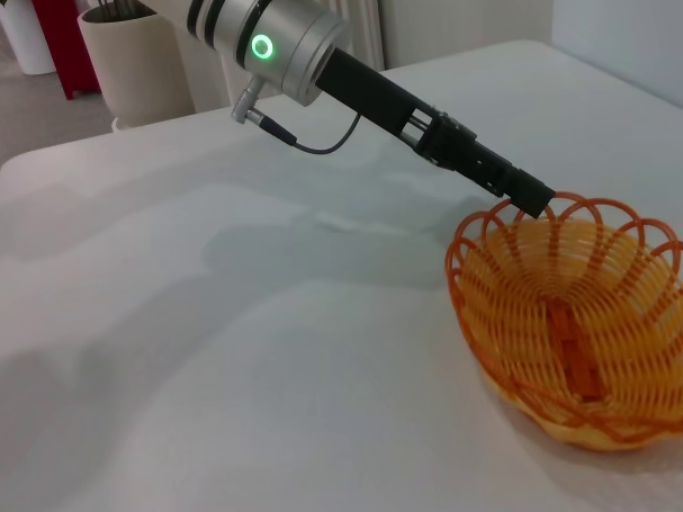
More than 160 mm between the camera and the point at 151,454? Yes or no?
yes

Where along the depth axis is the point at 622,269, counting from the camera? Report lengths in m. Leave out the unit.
0.377

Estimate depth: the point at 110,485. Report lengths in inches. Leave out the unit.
12.7

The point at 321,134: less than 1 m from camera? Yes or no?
yes

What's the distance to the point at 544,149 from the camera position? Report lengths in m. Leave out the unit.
0.542

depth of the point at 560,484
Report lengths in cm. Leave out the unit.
29.1

